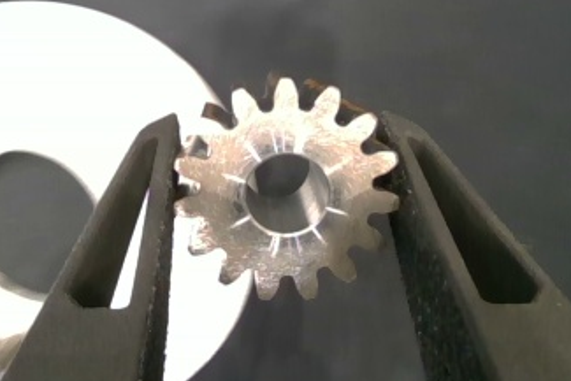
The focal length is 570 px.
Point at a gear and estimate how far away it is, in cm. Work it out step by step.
Position in the image: (289, 211)
Opposite edges: (213, 134), (366, 249)
Size in the image = sqrt((366 - 213)^2 + (249 - 134)^2) = 191 px
True size: about 3.5 cm
Distance = focal length * true size / size in the image = 570 * 3.5 / 191 = 10.4 cm
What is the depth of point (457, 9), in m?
0.168
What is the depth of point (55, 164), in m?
0.182
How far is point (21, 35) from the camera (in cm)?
16.9
